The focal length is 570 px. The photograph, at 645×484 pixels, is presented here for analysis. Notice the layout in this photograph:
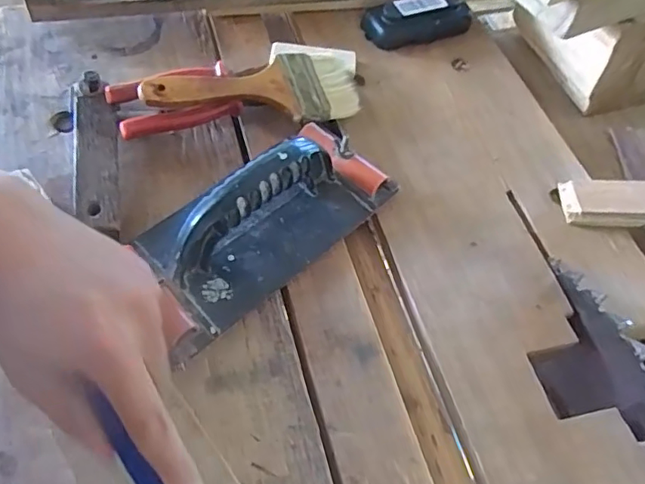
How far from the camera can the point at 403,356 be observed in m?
0.42

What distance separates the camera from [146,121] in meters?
0.45

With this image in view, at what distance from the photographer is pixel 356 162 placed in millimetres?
457

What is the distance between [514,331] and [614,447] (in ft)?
0.29

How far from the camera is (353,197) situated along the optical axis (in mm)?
450

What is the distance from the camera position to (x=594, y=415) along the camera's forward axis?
39.0cm

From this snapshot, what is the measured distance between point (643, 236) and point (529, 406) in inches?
8.49

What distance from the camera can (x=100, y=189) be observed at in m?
0.41

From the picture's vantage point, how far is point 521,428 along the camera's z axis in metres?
0.38

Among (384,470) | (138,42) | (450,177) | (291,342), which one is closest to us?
(384,470)

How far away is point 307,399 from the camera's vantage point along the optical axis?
368 mm

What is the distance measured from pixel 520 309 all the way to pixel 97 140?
1.126 ft

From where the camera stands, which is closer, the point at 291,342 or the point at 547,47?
the point at 291,342

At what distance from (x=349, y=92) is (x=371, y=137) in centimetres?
4.6

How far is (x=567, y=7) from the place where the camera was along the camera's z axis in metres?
0.47

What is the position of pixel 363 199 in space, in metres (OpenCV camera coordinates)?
(0.031, -0.033, 0.450)

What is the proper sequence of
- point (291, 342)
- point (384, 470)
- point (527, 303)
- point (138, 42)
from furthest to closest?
point (138, 42) > point (527, 303) > point (291, 342) > point (384, 470)

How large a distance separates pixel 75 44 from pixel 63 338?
0.41 metres

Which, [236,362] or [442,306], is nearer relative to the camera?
[236,362]

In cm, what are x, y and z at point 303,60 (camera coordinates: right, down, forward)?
(-1.8, -16.3, 50.7)

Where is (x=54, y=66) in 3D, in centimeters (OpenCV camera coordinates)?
(-25.7, -16.8, 51.7)

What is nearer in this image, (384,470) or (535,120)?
(384,470)

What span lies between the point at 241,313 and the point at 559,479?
22.1 cm
